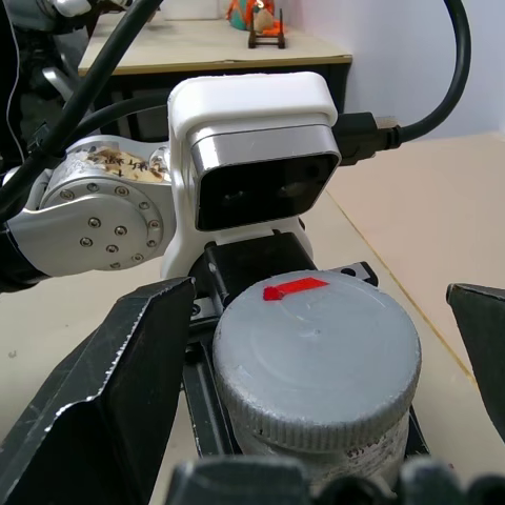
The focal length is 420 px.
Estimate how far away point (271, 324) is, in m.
0.099
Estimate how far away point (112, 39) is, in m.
0.121
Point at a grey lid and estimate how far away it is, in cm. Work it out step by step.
Location: (319, 365)
Endpoints: (215, 361), (420, 361)
Size in pixels = 420 - 215 = 205 px
Real size ≈ 4.7 cm
Distance = focal length * real size / size in pixels = 420 * 4.7 / 205 = 9.6 cm
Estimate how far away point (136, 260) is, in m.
0.210
